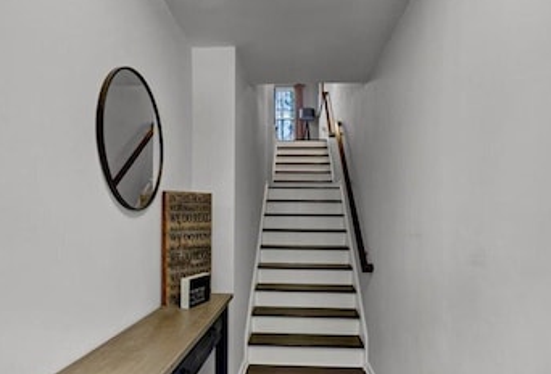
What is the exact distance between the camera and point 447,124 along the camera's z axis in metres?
1.53

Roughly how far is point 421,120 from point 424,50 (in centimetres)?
31

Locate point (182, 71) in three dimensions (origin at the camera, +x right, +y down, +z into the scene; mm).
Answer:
(-581, -719, 2550)

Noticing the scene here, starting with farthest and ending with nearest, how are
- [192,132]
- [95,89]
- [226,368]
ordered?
[192,132]
[226,368]
[95,89]

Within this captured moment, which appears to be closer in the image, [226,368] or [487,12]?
[487,12]

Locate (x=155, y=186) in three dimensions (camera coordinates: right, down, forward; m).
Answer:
(-0.60, 0.00, 2.00)

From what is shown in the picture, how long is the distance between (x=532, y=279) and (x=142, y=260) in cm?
156

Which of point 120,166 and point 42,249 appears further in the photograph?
point 120,166

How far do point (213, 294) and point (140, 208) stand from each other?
3.11 feet

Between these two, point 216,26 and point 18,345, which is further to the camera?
point 216,26

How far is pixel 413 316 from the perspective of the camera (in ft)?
6.25

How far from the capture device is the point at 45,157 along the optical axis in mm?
1128

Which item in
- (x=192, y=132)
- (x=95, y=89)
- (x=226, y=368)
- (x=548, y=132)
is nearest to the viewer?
(x=548, y=132)

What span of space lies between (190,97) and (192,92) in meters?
0.05

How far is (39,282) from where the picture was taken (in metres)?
1.07

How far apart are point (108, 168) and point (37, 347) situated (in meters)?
0.67

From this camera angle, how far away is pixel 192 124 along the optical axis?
272 cm

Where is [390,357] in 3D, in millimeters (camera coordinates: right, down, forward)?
(710, 1050, 2313)

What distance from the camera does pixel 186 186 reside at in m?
2.59

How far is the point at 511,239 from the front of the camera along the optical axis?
1.03 metres

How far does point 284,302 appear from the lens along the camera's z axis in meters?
3.54

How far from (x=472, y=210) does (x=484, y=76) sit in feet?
1.40

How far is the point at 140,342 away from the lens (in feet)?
4.81
